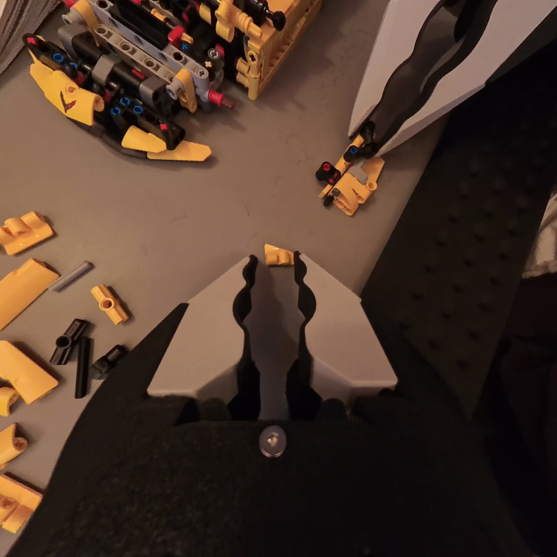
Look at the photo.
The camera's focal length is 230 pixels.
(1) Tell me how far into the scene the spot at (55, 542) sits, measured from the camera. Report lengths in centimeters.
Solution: Approximately 3.8 cm.
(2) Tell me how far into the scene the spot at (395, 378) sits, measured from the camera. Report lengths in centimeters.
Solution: Approximately 6.6 cm.
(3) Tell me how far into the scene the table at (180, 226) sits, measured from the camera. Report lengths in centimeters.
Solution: Approximately 15.1 cm.
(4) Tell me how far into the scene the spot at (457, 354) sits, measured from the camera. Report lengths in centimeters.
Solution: Approximately 15.2 cm.
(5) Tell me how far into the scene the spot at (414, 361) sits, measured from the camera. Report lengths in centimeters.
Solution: Approximately 7.1 cm.
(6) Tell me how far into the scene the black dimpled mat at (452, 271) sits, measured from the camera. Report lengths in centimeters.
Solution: Approximately 16.0 cm.
